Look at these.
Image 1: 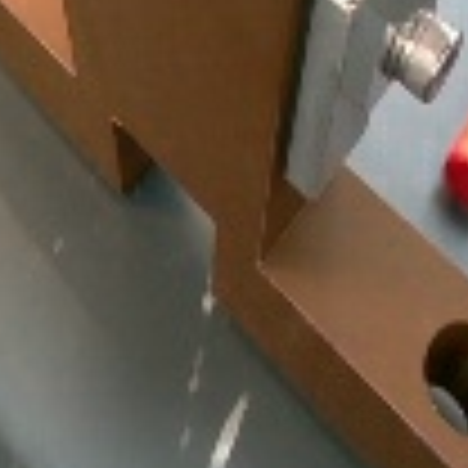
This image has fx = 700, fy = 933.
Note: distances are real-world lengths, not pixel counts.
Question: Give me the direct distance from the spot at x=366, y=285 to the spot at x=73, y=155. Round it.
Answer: 9 centimetres.

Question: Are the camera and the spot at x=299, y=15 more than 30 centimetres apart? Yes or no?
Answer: No.

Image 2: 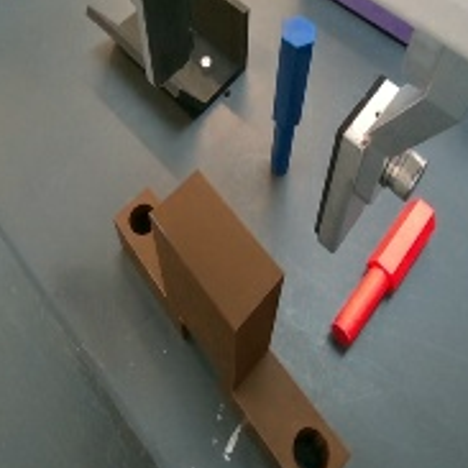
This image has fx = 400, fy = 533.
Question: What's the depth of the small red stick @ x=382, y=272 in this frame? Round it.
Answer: 27 centimetres.

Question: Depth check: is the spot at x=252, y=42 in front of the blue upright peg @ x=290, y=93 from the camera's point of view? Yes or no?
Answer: No.

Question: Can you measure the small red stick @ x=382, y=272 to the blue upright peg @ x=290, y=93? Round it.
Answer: 11 centimetres.

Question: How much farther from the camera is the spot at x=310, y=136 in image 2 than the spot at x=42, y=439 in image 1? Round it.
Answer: 16 centimetres.

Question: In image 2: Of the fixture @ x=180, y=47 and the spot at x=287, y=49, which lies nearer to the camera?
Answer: The fixture @ x=180, y=47.

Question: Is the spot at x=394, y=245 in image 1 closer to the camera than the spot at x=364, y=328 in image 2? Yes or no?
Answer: Yes.

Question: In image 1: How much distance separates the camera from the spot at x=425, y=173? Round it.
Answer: 21 centimetres.

